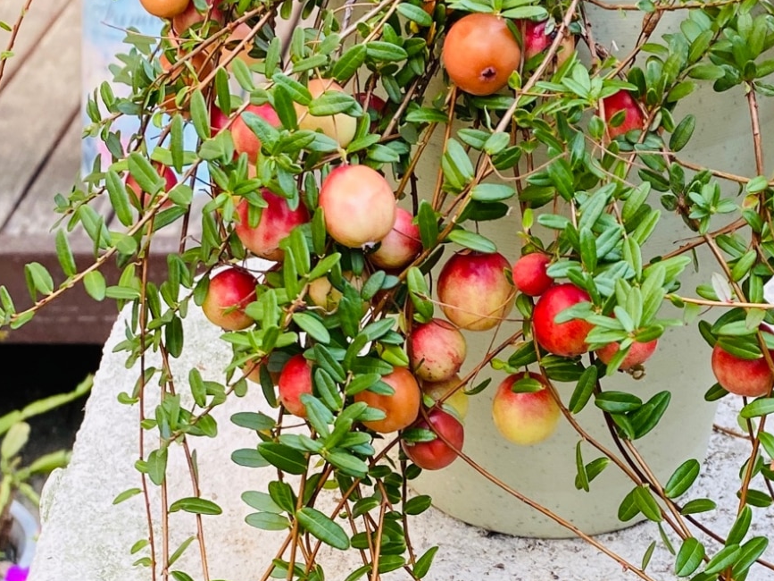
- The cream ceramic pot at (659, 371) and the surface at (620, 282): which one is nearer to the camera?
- The surface at (620, 282)
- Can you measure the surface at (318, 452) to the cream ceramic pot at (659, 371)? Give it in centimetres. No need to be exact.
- 12 centimeters
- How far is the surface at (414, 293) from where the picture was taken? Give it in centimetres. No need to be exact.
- 55 centimeters
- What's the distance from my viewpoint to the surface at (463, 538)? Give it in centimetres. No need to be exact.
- 66 centimeters
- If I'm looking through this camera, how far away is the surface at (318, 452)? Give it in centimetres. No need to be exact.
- 55 centimeters
